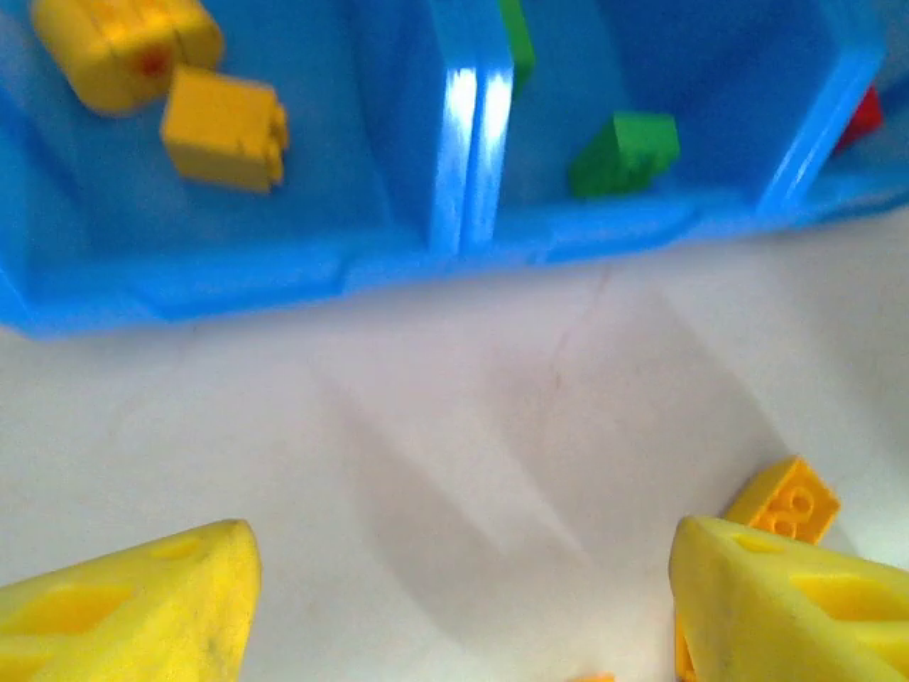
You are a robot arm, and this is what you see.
If the two objects switched spots, which would shift left in the camera's view, the green brick near (624, 155) or the orange brick near (784, 500)?
1) the green brick 2) the orange brick
2)
From the camera's view, to catch the green brick near (624, 155) before it topples sideways into the orange brick near (784, 500), put the support on its left or right side?
1) left 2) right
2)
If the photo is cropped starting at the lower edge, would the green brick near (624, 155) be removed before the orange brick near (784, 500)?
1) no 2) yes
1)
